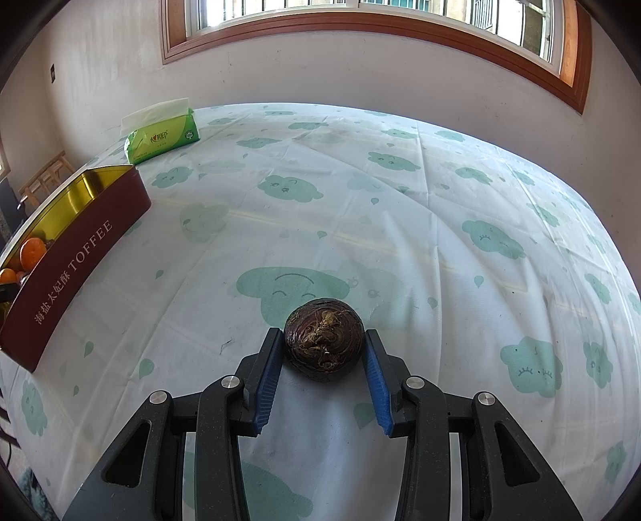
the dark brown wrinkled round fruit - width: 0.036 meters
straight-line distance the green tissue pack @ (163,127) to the dark brown wrinkled round fruit @ (323,332): 0.411 meters
